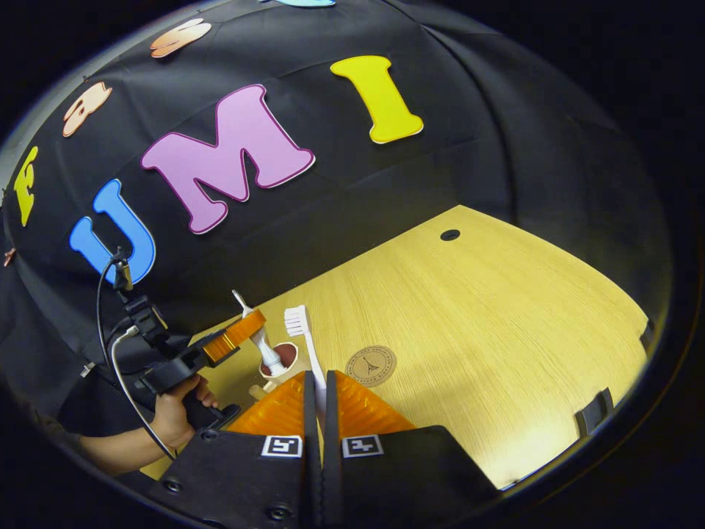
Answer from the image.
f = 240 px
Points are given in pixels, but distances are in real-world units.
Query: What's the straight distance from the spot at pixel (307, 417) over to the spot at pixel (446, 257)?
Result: That's roughly 498 mm.
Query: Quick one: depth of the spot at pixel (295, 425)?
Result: The spot at pixel (295, 425) sits about 77 mm away.
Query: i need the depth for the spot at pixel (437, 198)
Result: Estimated at 659 mm.
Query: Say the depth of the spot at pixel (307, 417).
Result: 84 mm, roughly.
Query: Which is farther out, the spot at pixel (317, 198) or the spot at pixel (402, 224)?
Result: The spot at pixel (402, 224) is the more distant one.
